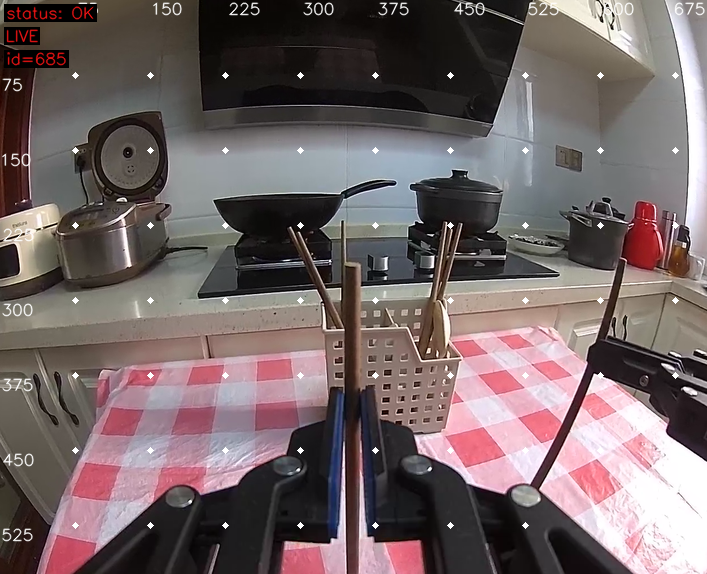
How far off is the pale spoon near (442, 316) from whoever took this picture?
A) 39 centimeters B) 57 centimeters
A)
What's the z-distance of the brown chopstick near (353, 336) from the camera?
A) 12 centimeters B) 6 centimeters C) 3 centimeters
A)
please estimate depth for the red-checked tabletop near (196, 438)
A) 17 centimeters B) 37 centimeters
B)
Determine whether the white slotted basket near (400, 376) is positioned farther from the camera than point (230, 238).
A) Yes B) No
B)
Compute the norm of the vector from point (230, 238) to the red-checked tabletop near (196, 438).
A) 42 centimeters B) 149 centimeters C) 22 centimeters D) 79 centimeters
D)
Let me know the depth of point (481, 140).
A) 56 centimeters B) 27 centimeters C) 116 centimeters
C)
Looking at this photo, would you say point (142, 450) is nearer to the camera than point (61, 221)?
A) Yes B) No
A)
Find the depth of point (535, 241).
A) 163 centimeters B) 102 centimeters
B)
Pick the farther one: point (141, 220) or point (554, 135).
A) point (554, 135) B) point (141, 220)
A)
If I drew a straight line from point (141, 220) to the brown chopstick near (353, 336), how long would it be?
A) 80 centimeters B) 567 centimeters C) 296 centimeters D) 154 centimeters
A)
